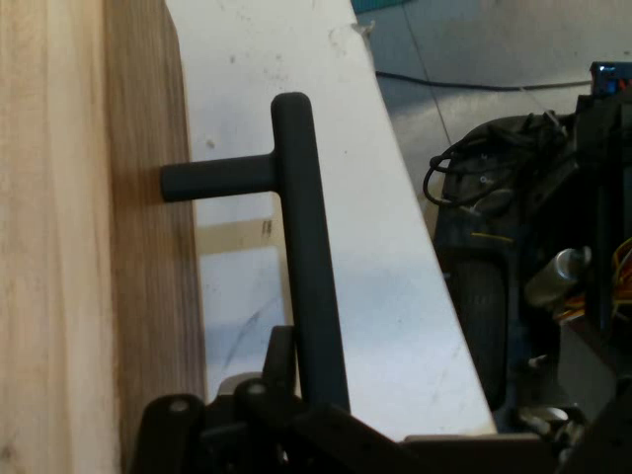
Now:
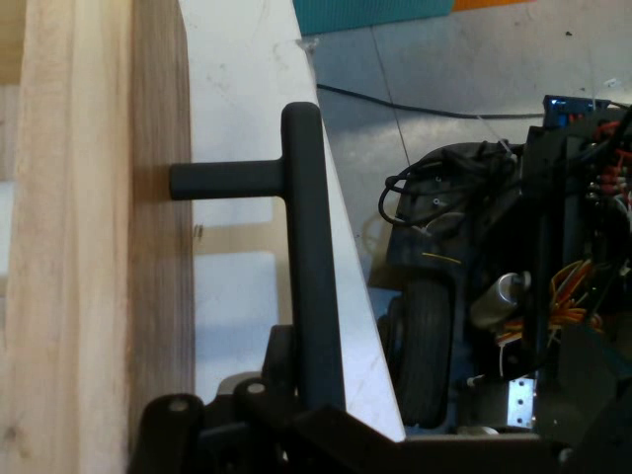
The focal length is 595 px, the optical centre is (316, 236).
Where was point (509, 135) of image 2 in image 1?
[554, 106]
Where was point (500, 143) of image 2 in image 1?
[546, 115]
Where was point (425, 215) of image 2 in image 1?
[472, 194]
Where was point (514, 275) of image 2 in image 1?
[573, 250]
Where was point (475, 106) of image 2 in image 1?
[516, 77]
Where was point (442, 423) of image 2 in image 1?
[502, 404]
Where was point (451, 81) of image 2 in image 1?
[489, 54]
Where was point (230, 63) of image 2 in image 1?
[286, 54]
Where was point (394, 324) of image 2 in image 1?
hidden
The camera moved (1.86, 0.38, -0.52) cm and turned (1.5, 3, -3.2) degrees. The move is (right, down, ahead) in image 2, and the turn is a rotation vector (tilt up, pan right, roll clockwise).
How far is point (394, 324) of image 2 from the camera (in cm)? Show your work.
In image 1: hidden, so can't triangulate
Depth by eye ≈ 78.0 cm
